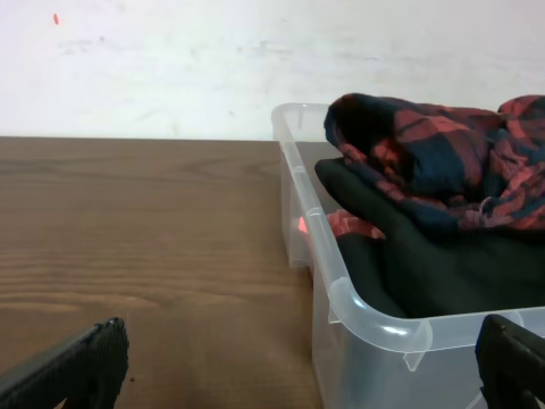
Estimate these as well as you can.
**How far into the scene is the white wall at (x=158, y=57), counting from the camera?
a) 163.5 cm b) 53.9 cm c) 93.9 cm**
b) 53.9 cm

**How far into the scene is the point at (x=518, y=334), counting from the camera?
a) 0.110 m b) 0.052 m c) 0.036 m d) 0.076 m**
d) 0.076 m

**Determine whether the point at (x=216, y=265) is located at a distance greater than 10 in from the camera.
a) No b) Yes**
b) Yes

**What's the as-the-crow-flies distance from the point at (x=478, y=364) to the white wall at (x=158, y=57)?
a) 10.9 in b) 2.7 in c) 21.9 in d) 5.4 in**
c) 21.9 in

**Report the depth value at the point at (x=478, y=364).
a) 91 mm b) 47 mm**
a) 91 mm

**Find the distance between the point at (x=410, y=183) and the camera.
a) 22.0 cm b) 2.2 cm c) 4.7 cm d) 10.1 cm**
a) 22.0 cm

